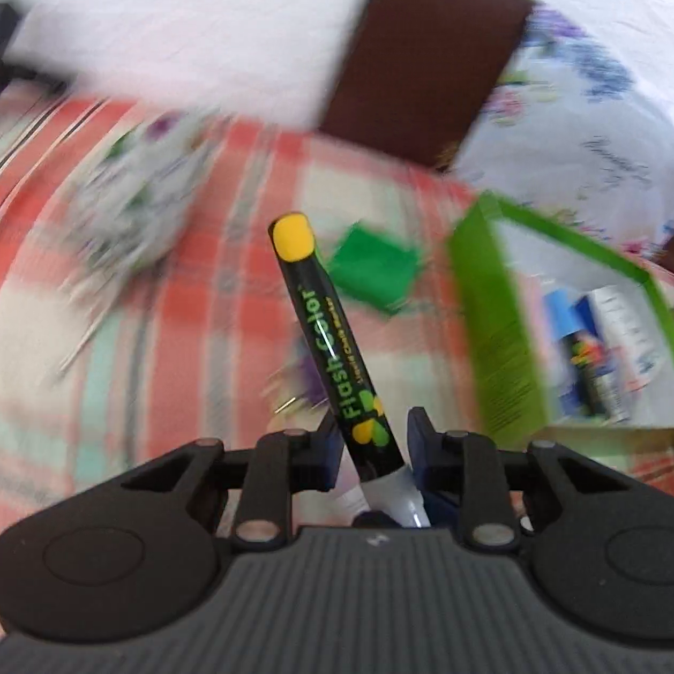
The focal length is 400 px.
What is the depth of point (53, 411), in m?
0.15
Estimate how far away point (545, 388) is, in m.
0.21
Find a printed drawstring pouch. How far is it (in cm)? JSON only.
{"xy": [139, 214], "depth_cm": 19.1}
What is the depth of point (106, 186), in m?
0.19
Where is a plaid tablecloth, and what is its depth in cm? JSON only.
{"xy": [208, 305], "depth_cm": 23.4}
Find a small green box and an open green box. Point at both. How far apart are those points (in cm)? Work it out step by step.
Small green box: pixel (374, 270), depth ~ 27.7 cm
Open green box: pixel (497, 321), depth ~ 26.6 cm
Difference across the image ~ 9.2 cm
Depth difference = 27.7 - 26.6 = 1.1 cm
Total distance = sqrt(difference across the image**2 + depth difference**2) = sqrt(9.2**2 + 1.1**2) = 9.3 cm
